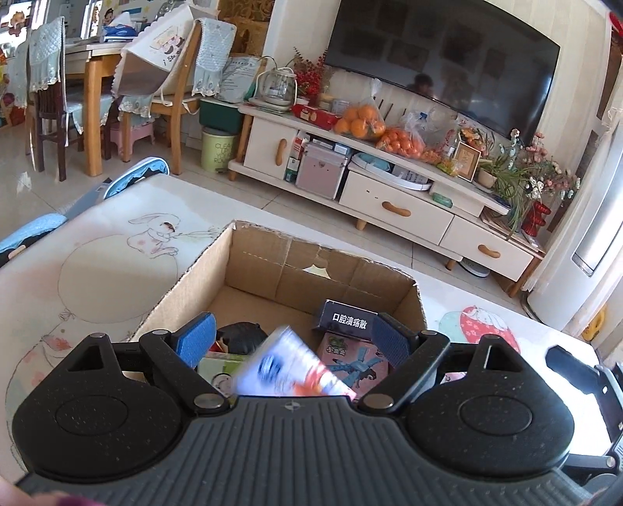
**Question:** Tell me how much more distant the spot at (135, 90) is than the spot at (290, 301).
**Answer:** 0.754 m

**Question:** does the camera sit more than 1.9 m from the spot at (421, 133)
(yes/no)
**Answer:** no

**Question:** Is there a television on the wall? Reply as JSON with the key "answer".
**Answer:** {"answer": "yes"}

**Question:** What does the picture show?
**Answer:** A black gripper with blue pads is held over an open cardboard box of small items on a table, in a living room with a TV and a white cabinet.

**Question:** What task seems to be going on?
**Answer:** Moving items into or out of a box

